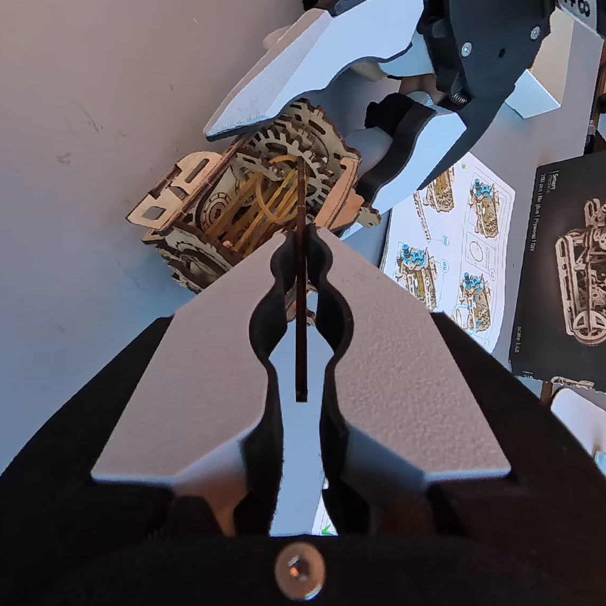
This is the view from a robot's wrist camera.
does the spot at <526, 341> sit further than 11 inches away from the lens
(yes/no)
yes
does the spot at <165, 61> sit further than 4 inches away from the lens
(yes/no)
yes
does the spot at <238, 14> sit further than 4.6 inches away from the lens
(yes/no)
yes
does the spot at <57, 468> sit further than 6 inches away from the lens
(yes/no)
no
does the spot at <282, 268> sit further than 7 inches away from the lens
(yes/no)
no
